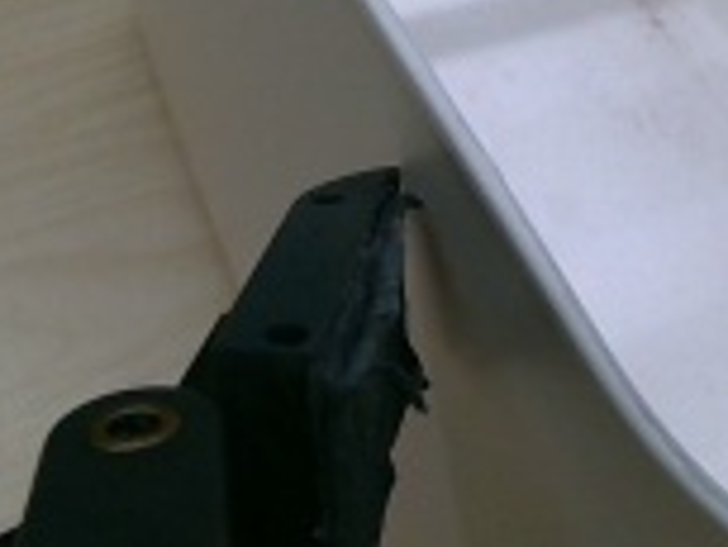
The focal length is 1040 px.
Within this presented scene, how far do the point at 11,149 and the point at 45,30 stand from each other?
0.137 ft

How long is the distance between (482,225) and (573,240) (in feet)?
0.557

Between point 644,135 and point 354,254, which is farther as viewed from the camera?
point 644,135

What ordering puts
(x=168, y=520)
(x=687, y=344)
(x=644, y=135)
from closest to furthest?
1. (x=168, y=520)
2. (x=687, y=344)
3. (x=644, y=135)

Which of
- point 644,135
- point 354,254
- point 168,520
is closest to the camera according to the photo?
point 168,520

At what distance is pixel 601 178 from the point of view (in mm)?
266

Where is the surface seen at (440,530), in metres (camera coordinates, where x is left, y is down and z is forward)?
(-0.010, 0.033, 0.137)

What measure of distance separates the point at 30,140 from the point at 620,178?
0.150 meters

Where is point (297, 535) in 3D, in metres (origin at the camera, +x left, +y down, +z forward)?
(0.004, 0.019, 0.079)

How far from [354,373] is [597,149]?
0.676ft

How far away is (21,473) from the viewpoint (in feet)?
0.738

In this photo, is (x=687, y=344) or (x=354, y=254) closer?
(x=354, y=254)

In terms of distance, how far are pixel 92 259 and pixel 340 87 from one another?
0.482 feet

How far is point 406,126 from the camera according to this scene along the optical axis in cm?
9.9

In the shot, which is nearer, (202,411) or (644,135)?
(202,411)

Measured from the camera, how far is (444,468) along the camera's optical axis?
123 mm

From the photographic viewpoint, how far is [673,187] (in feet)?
0.872

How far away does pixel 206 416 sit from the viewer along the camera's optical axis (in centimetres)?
7.2

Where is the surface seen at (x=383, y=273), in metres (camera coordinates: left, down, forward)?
(-0.002, 0.000, 0.091)

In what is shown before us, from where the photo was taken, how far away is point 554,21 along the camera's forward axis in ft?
0.968

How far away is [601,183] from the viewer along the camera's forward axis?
0.265 m

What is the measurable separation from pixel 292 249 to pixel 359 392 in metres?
0.015

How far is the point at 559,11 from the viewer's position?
29.8cm
